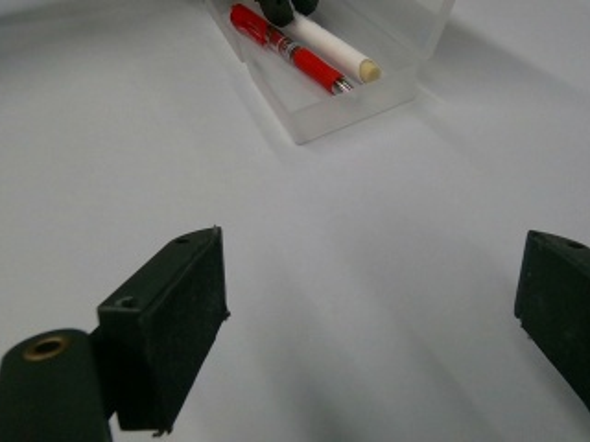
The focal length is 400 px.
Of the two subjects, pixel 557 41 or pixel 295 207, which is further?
pixel 557 41

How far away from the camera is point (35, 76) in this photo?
288mm

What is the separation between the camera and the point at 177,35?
28.7cm

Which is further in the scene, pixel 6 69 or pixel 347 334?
pixel 6 69

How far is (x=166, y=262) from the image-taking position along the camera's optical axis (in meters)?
0.08

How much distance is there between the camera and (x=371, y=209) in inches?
6.45

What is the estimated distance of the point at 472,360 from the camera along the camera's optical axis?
0.12 metres

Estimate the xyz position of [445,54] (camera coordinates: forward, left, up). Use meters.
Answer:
(0.219, -0.085, 0.095)

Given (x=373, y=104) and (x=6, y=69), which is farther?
(x=6, y=69)

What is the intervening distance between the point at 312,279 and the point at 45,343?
9.5cm

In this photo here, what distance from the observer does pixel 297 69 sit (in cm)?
23.3

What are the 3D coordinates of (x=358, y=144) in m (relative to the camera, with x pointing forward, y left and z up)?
(0.188, -0.030, 0.036)

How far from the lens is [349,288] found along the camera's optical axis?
14.4cm

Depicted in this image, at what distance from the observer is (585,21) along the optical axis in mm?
215

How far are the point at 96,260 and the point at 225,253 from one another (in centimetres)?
5.6

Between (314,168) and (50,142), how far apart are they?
0.15 m

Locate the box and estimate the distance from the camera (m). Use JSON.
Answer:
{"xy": [347, 105], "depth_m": 0.190}

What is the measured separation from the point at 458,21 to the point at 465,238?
16.3 centimetres
